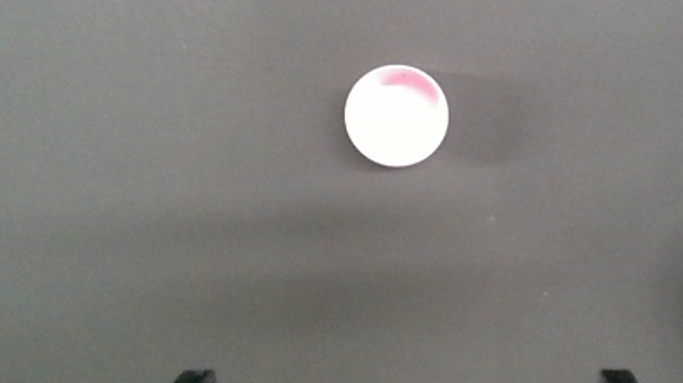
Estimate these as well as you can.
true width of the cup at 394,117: 8.9 cm
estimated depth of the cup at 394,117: 55.6 cm
